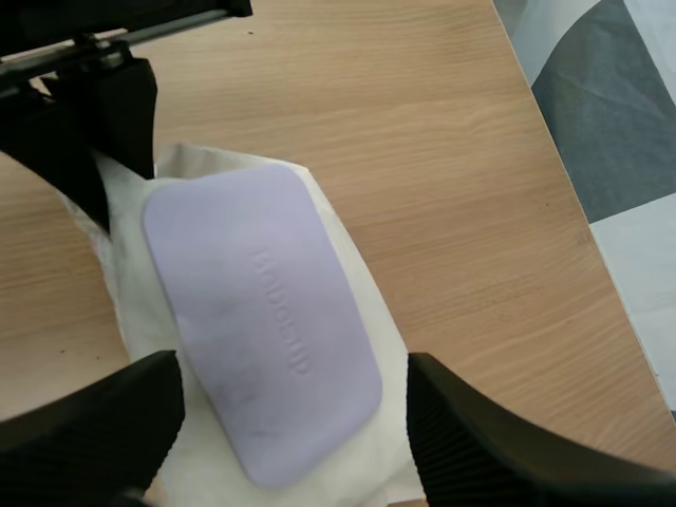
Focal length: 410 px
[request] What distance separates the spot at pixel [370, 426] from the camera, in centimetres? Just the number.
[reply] 17.0
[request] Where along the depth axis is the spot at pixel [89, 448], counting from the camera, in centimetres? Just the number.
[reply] 7.5
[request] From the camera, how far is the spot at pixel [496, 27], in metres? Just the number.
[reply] 0.364
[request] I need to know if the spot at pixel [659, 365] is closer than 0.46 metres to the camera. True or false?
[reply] true
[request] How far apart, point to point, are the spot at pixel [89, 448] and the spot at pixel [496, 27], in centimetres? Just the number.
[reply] 42.1
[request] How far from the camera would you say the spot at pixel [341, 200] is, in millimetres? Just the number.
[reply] 270
